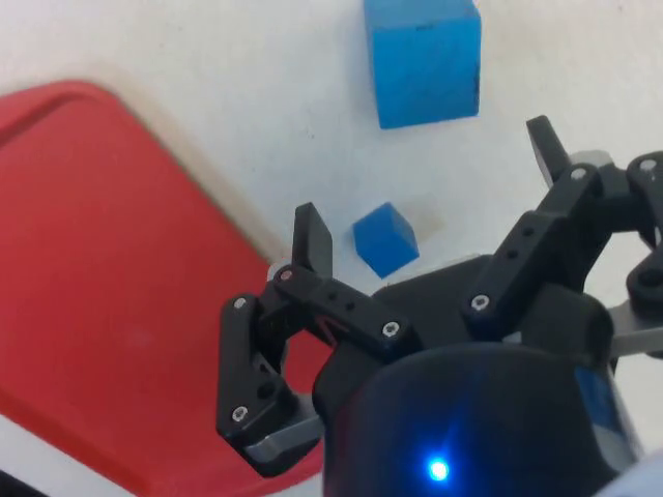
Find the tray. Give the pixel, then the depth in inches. (x=92, y=270), 16.7 inches
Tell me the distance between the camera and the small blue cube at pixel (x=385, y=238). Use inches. About 15.0 inches from the camera.
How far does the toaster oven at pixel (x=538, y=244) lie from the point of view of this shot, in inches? I don't see any toaster oven in this image.
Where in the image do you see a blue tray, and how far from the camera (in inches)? I don't see any blue tray in this image.
